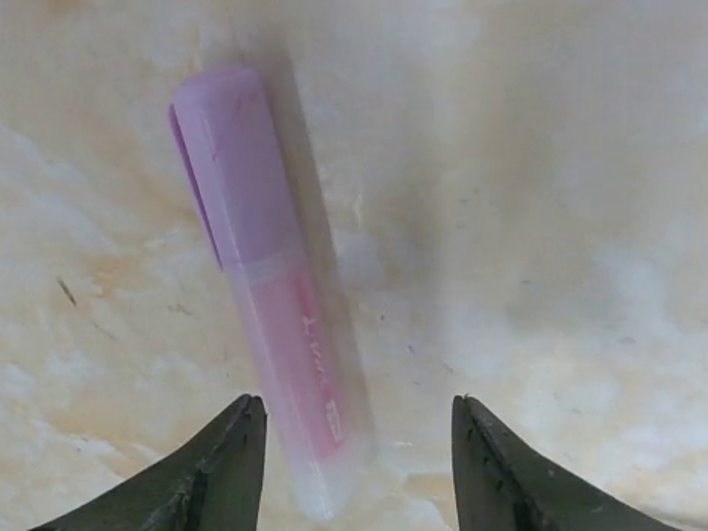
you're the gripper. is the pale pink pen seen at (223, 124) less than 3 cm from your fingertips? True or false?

false

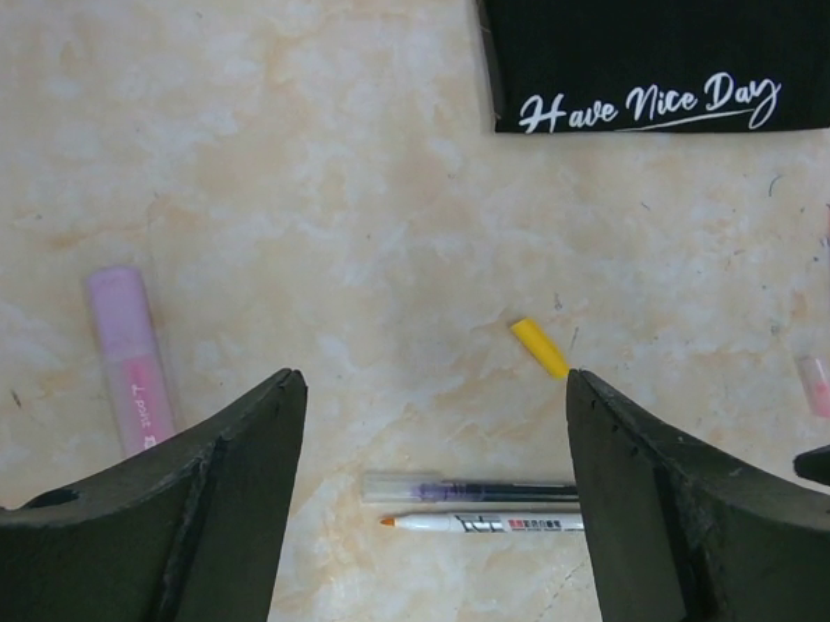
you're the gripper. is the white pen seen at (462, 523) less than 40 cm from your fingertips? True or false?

true

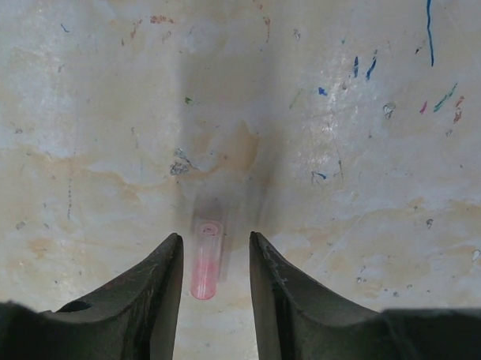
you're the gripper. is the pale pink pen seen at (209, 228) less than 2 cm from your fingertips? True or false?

true

